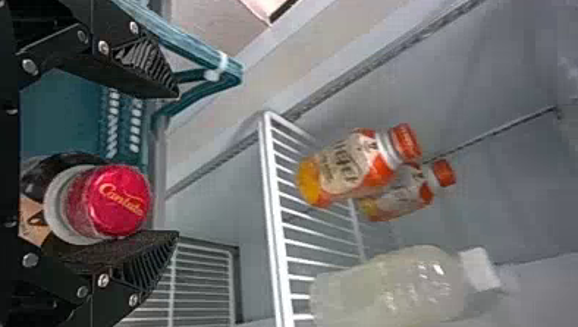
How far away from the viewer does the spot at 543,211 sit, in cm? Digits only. 45.6
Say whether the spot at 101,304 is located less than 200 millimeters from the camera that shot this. Yes.
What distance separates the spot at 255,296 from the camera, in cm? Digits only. 79.5
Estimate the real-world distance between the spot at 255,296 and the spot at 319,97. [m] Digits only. 0.590
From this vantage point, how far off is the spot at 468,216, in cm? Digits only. 51.8
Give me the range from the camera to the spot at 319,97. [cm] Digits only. 39.3
